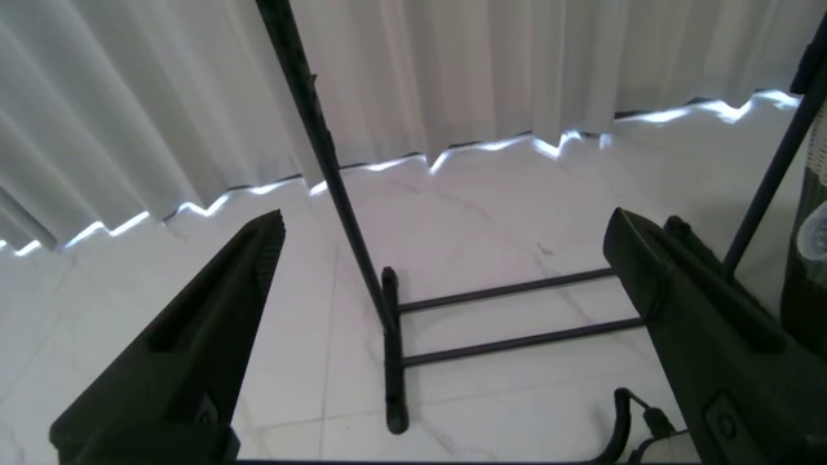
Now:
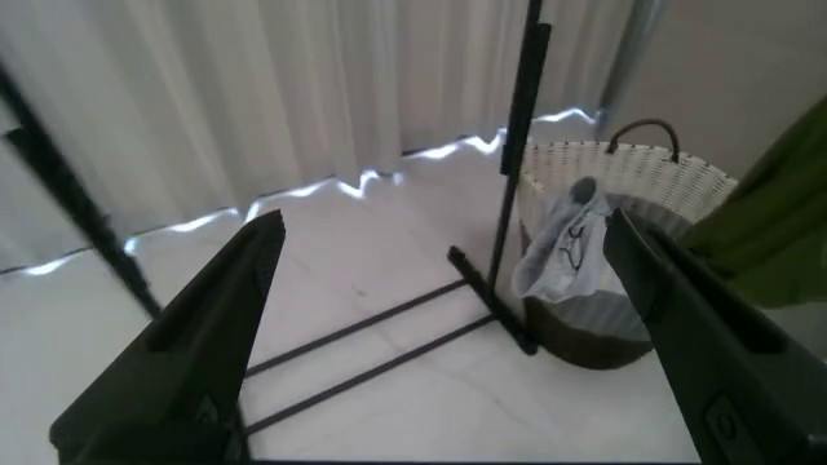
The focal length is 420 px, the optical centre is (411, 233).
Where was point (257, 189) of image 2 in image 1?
[450, 139]
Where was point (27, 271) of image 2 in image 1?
[253, 190]
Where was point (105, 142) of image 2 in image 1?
[324, 74]
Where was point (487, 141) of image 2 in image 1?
[735, 106]
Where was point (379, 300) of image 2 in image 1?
[567, 262]
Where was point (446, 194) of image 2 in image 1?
[668, 162]
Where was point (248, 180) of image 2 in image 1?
[442, 126]
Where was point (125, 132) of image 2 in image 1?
[342, 65]
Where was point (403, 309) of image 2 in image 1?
[598, 277]
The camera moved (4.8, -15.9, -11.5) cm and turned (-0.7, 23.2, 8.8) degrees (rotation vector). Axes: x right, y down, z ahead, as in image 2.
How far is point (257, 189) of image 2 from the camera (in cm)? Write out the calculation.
Match in image 1: (450, 139)
Lens distortion: small
With the camera's turn undone = (450, 139) rotated by (0.7, -23.2, -8.8) degrees = (259, 137)
Parallax in y = 137 - 189 = -52 px
Pixels from centre = 137 - 233 = -96 px
Depth = (focal length * move down - pixels from centre * move ahead) / parallax = (420 * (-15.9) - (-96) * (-11.5)) / (-52) = (-6678 - 1104) / (-52) = -7782 / (-52) = 149.7 cm
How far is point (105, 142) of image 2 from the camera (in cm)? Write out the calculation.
Match in image 1: (324, 74)
Lens distortion: small
With the camera's turn undone = (324, 74) rotated by (0.7, -23.2, -8.8) degrees = (86, 67)
Parallax in y = 67 - 142 = -75 px
Pixels from centre = 67 - 233 = -166 px
Depth = (focal length * move down - pixels from centre * move ahead) / parallax = (420 * (-15.9) - (-166) * (-11.5)) / (-75) = (-6678 - 1909) / (-75) = -8587 / (-75) = 114.5 cm
